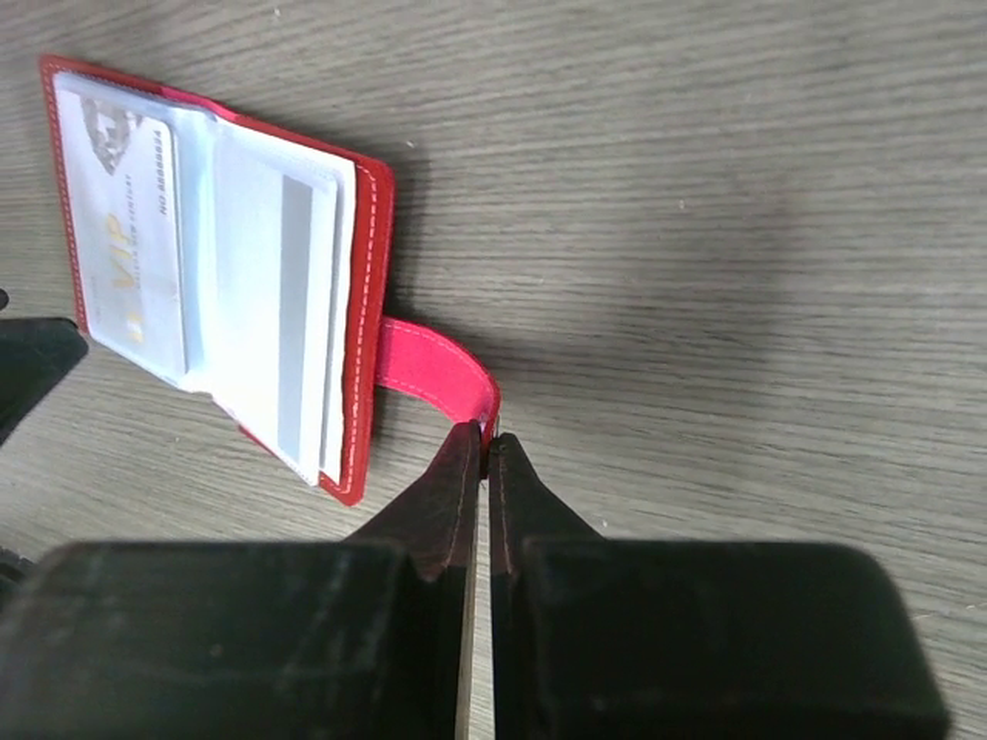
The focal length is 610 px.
> Which horizontal direction should the whitish credit card be moved so that it is in the centre of the image, not off to one side?
right
> Horizontally in the photo, is the path from the whitish credit card to the red cover near (x=423, y=363) to the right or to the left?
right
> Quick check: if the gripper pushes 6 cm straight ahead, do the fingertips go beyond the red cover near (x=423, y=363)?
Yes
> Considering only the image's vertical axis, to reach the red cover near (x=423, y=363), which way does the whitish credit card need to move?
down
